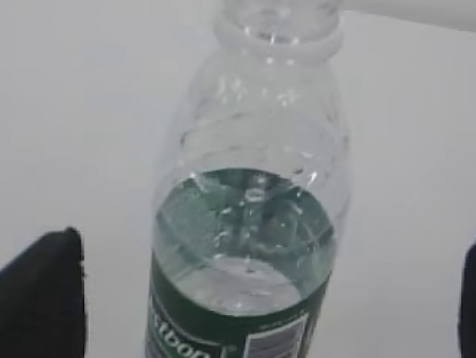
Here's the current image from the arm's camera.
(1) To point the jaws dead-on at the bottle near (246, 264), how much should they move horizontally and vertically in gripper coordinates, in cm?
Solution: The gripper should go 0.5 cm left and 5.0 cm down.
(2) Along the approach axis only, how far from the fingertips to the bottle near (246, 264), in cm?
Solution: The bottle near (246, 264) is 6.4 cm ahead.
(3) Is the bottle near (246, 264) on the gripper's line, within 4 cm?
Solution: no
